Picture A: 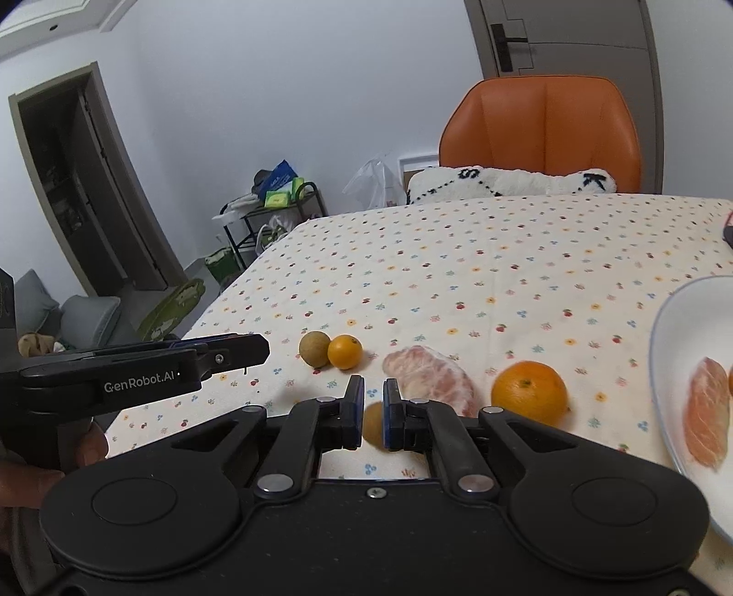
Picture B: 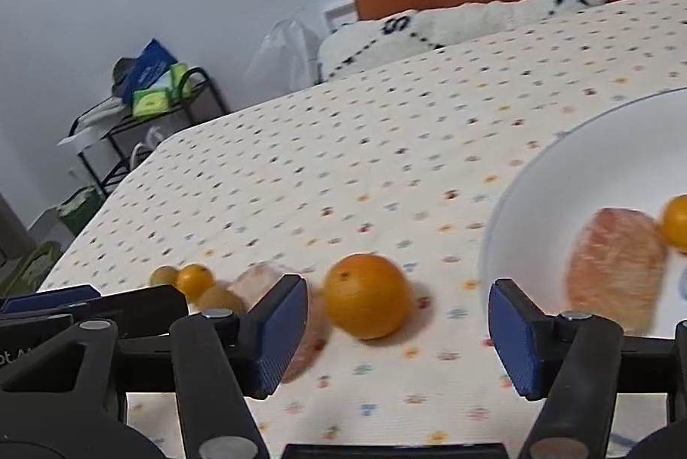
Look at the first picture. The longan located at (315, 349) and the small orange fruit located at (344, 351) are 24 mm apart.
